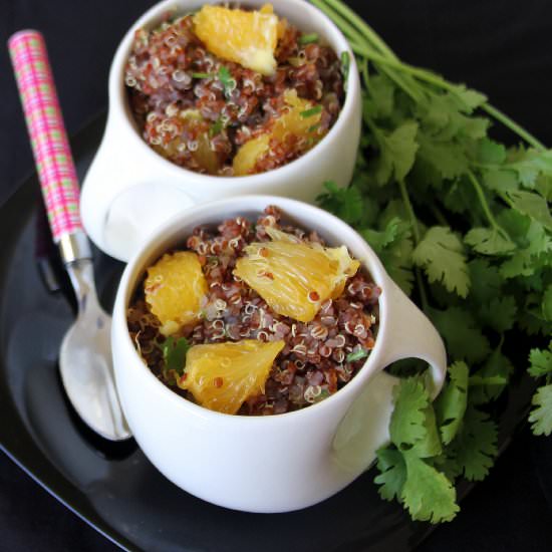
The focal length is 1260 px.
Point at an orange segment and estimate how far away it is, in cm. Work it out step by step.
Location: (295, 273)
Edge pixels: (236, 267), (355, 273)
Size in the image = √((355 − 236)² + (273 − 267)²) = 119 px
Physical size ≈ 3.6 cm
Distance from the camera = focal length × physical size / size in the image = 1260 × 3.6 / 119 = 38.1 cm
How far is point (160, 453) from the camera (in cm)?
39.1
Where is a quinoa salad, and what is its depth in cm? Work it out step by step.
Location: (256, 320)
Edge pixels: (138, 286), (372, 346)
Size in the image = √((372 − 138)² + (346 − 286)²) = 242 px
Physical size ≈ 7.4 cm
Distance from the camera = focal length × physical size / size in the image = 1260 × 7.4 / 242 = 38.5 cm
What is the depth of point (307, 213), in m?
0.406
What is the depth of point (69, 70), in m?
0.589
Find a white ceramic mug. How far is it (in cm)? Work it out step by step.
Location: (269, 440)
Edge pixels: (140, 443), (429, 322)
Size in the image = √((429 − 140)² + (443 − 322)²) = 313 px
Physical size ≈ 9.5 cm
Distance from the camera = focal length × physical size / size in the image = 1260 × 9.5 / 313 = 38.2 cm
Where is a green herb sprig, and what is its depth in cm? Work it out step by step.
Location: (174, 356)
Edge pixels: (171, 381), (177, 339)
Size in the image = √((177 − 171)² + (381 − 339)²) = 42 px
Physical size ≈ 1.3 cm
Distance from the camera = focal length × physical size / size in the image = 1260 × 1.3 / 42 = 39.0 cm
